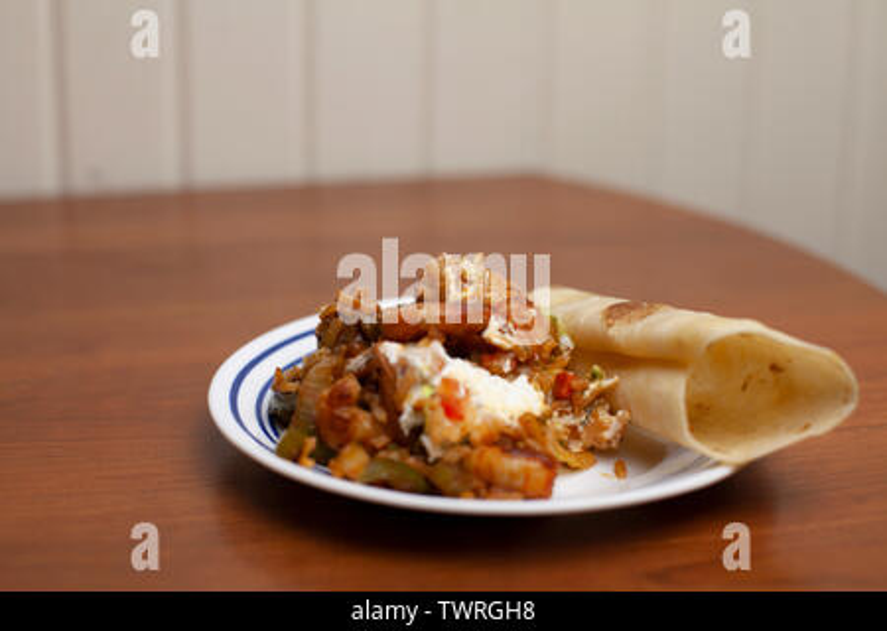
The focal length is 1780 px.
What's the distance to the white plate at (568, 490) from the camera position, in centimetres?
80.3 centimetres.
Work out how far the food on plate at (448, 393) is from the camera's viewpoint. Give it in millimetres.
783 millimetres.
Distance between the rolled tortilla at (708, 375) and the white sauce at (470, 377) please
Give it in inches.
4.9 inches.
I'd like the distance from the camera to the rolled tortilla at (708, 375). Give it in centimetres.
84.6 centimetres.
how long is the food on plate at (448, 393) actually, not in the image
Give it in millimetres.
154 millimetres.
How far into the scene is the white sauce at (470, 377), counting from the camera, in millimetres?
797 millimetres.
